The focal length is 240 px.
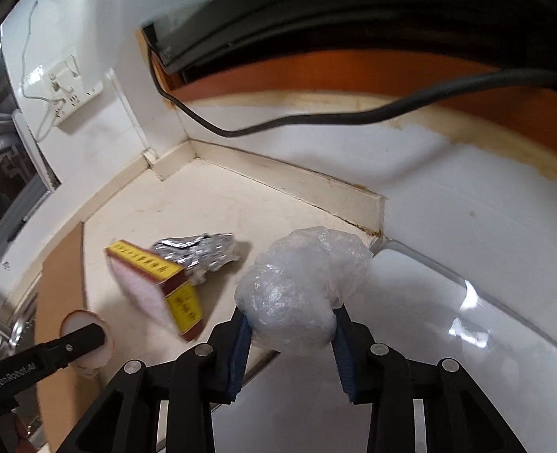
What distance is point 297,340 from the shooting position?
8.9cm

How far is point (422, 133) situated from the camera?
0.10 meters

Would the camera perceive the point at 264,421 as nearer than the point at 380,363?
No

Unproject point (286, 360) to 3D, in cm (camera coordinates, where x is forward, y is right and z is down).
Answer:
(12.8, 0.4, 7.8)

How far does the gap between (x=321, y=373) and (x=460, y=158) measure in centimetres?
13.6

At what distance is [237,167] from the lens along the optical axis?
12.03 inches

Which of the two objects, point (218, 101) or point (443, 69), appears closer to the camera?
point (443, 69)

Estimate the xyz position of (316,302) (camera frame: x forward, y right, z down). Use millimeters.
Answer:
(93, 15, 30)

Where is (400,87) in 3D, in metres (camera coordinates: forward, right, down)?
(0.092, 0.057, -0.068)

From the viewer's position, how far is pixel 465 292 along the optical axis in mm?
120

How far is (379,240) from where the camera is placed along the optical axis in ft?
0.56

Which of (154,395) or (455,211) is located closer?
(154,395)

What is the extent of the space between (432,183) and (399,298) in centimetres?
7.4

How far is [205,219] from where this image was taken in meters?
0.26

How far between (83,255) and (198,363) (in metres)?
0.39

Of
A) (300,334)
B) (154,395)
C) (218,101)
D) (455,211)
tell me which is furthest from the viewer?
(218,101)

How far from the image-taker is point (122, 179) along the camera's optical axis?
1.586ft

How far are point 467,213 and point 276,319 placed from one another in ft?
0.37

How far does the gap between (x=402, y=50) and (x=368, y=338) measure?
0.12 metres

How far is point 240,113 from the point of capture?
22.2cm

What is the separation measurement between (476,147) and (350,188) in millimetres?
101

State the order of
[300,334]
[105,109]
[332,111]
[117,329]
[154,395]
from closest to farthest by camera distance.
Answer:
[154,395] < [300,334] < [332,111] < [117,329] < [105,109]

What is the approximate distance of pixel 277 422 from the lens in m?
0.10
